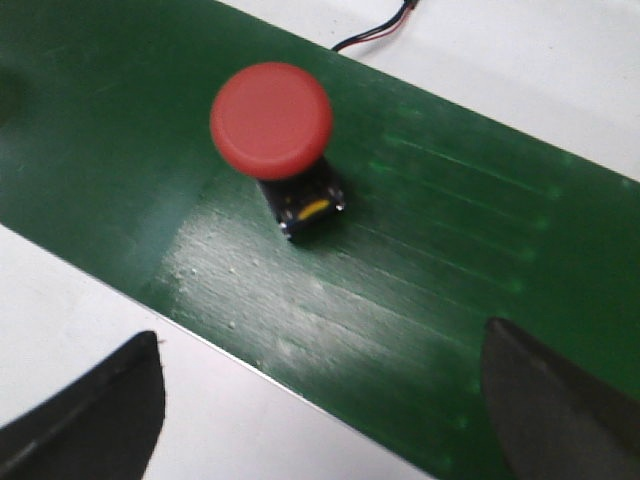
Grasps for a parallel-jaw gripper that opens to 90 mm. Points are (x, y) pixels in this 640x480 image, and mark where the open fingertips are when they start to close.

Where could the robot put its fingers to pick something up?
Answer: [[201, 179], [361, 129]]

